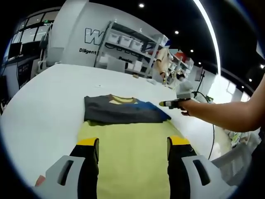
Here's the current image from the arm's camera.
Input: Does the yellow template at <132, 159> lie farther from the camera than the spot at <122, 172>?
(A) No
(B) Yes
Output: (B) Yes
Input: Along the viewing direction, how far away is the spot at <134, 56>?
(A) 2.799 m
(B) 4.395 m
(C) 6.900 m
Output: (A) 2.799 m
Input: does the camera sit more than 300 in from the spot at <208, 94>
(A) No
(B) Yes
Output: (A) No
